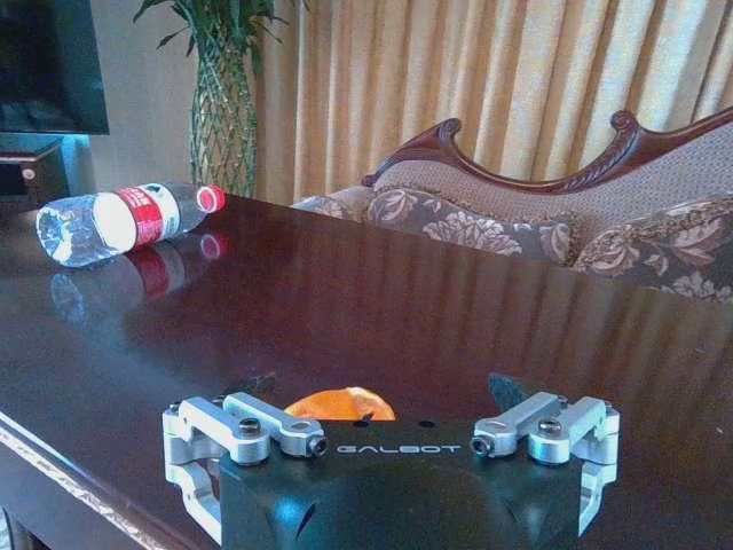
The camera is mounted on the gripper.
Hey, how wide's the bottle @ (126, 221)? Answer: Looks like 6.0 centimetres.
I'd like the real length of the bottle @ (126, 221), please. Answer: It comes to about 20.4 centimetres.
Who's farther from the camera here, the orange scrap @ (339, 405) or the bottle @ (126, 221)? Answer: The bottle is further.
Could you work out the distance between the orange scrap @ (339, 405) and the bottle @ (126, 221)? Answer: My estimate is 32.5 centimetres.
